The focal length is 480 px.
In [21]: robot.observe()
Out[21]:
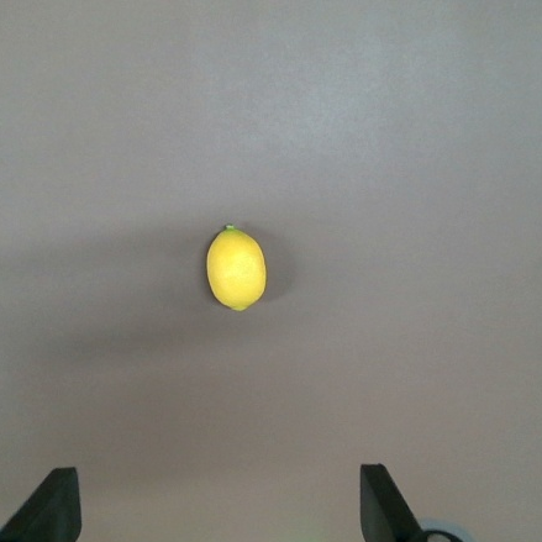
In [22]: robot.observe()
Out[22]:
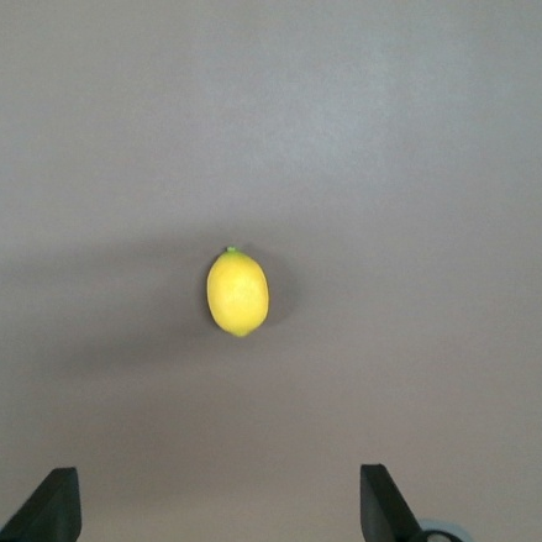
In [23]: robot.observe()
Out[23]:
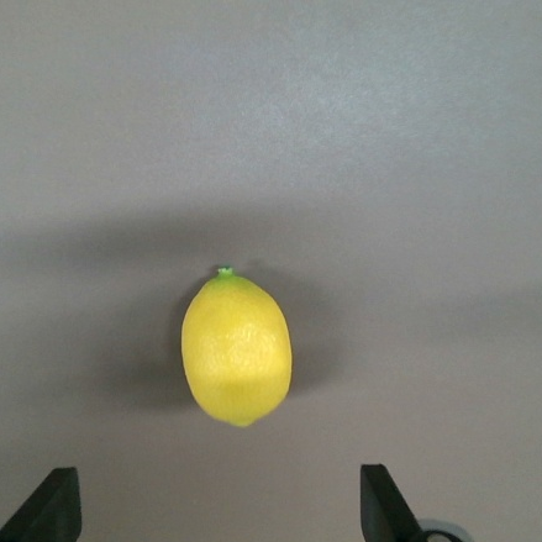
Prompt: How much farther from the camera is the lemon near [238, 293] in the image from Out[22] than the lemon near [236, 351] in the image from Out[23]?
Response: 22.0 centimetres

